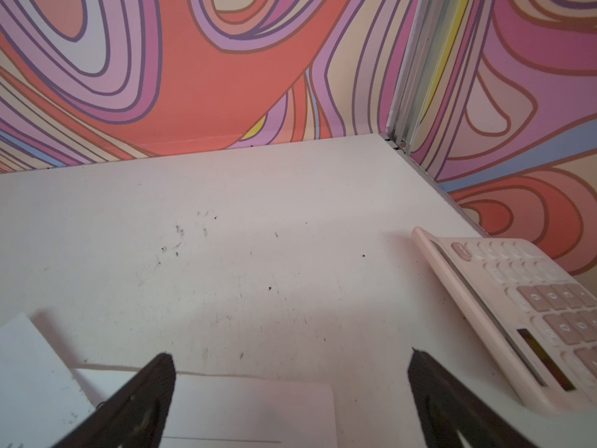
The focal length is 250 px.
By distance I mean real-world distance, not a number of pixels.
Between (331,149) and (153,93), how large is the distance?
0.260 metres

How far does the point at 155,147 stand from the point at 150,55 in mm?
119

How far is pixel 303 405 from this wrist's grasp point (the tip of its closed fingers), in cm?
8.0

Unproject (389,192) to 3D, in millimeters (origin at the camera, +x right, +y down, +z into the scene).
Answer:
(108, -35, 304)

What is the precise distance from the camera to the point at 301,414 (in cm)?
15.1

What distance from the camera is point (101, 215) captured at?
0.269 metres

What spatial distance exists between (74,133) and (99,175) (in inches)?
3.51

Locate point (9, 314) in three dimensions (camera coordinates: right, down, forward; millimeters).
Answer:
(-228, 67, 189)

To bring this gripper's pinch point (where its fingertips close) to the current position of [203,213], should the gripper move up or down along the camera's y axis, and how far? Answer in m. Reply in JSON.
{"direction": "up", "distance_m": 0.061}

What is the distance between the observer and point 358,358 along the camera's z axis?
0.173 m

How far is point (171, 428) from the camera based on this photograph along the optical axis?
0.470ft

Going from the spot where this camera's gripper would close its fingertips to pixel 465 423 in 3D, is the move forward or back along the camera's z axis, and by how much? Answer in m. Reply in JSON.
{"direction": "back", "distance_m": 0.026}

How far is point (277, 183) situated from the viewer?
12.39 inches

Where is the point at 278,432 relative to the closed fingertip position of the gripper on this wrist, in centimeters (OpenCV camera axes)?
(-0.6, 6.2, 5.0)

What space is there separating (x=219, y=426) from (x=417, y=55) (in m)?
0.469

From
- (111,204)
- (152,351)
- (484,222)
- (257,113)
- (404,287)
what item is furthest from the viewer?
(257,113)

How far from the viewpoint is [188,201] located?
0.287 metres

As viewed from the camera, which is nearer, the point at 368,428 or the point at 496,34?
the point at 368,428

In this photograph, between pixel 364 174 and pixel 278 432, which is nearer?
pixel 278 432

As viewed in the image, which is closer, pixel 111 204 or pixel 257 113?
pixel 111 204

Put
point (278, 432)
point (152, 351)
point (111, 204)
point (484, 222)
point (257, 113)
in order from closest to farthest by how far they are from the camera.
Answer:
point (278, 432), point (152, 351), point (111, 204), point (484, 222), point (257, 113)

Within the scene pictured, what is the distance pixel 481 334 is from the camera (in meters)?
0.142

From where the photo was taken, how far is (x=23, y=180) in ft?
1.021

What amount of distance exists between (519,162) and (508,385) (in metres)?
0.221

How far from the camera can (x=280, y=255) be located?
0.234 m

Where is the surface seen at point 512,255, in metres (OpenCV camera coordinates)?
(0.179, 0.024, 0.218)

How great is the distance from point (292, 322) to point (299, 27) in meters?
0.347
